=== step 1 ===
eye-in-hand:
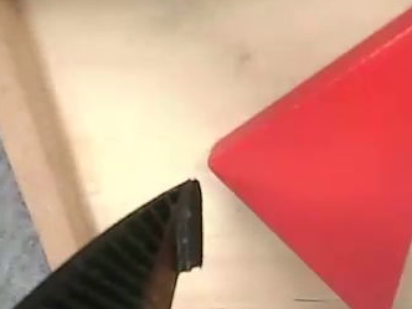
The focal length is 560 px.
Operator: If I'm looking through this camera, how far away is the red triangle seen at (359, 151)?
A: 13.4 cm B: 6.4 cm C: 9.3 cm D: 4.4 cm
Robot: A
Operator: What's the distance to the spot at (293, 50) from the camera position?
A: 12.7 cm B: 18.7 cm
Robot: A
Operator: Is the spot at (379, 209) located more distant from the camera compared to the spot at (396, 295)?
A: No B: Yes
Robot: A
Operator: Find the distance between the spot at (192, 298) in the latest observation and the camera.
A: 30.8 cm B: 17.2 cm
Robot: B
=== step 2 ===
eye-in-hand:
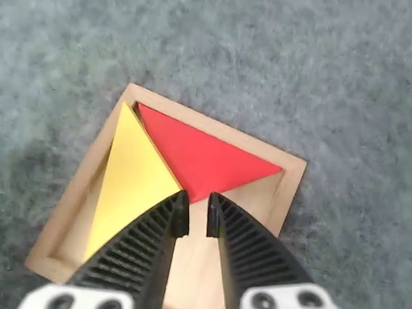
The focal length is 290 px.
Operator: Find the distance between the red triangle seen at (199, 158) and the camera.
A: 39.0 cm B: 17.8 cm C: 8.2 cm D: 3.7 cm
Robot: B
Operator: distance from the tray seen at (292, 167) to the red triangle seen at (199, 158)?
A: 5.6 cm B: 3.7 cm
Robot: A
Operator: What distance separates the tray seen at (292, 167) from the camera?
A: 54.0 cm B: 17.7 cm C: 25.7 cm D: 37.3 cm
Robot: B
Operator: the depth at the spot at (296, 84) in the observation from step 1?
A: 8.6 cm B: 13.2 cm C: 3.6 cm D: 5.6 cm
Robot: B
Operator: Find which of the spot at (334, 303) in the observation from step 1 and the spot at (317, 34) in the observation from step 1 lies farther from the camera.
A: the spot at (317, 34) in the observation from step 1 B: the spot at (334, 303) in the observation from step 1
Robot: B
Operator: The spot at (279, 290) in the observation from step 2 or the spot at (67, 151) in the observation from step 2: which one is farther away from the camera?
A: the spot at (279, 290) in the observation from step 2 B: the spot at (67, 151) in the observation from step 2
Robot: B
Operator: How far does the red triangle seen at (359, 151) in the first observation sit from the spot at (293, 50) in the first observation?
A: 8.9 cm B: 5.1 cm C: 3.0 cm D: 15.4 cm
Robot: C
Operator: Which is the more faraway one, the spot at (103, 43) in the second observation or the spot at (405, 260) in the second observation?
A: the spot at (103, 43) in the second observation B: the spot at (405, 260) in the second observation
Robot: A
